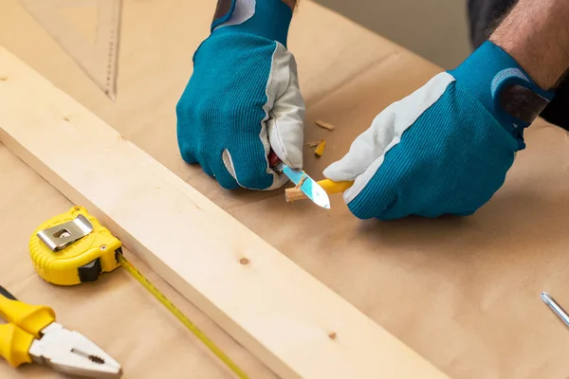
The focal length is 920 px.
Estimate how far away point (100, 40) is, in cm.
96.3
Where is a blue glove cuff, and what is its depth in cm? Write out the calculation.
Pixel: (503, 88)
Edges: (469, 56), (534, 118)
Size in the image = sqrt((534 - 469)**2 + (118 - 56)**2) = 90 px
Physical size ~ 7.3 cm
Depth = focal length * physical size / size in the image = 920 * 7.3 / 90 = 74.6 cm
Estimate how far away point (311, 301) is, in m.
0.691
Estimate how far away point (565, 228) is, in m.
0.785
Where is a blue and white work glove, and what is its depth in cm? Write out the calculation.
Pixel: (444, 142)
Edges: (349, 207), (531, 80)
Size in the image = sqrt((531 - 349)**2 + (207 - 80)**2) = 222 px
Physical size ~ 18.0 cm
Depth = focal length * physical size / size in the image = 920 * 18.0 / 222 = 74.6 cm
